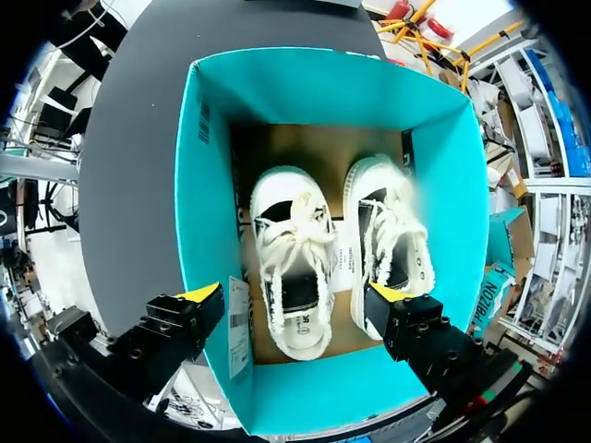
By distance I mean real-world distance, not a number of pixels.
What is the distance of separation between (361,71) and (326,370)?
398 millimetres

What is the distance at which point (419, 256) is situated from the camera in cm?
19.0

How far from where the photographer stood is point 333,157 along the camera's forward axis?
25.9cm

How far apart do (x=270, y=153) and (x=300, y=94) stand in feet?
0.323

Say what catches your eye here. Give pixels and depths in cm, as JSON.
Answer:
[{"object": "shoe", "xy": [294, 269], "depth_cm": 18.1}]

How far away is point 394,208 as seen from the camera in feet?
0.656

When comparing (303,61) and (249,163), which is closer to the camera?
(303,61)

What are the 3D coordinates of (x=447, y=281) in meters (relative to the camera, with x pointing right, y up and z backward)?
(0.194, -0.081, -0.184)

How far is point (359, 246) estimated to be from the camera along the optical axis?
239 millimetres

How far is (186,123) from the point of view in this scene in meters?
0.104

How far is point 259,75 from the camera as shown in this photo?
130mm

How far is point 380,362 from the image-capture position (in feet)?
0.793

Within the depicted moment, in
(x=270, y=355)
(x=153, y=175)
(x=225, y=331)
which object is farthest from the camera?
(x=270, y=355)

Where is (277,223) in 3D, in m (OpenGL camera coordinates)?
(-0.018, -0.005, -0.194)

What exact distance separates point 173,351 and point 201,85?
0.572ft

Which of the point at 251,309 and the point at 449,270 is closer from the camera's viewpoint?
the point at 449,270

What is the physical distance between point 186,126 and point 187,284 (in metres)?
0.104

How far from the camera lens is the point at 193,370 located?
0.271 meters
